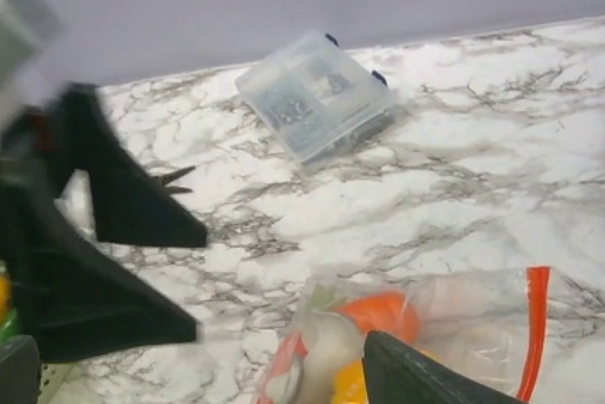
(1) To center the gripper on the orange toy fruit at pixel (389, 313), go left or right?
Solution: right
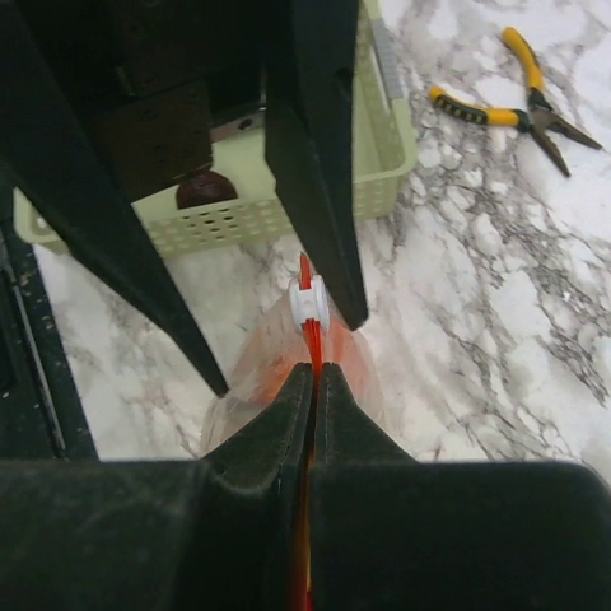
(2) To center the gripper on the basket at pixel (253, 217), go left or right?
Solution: left
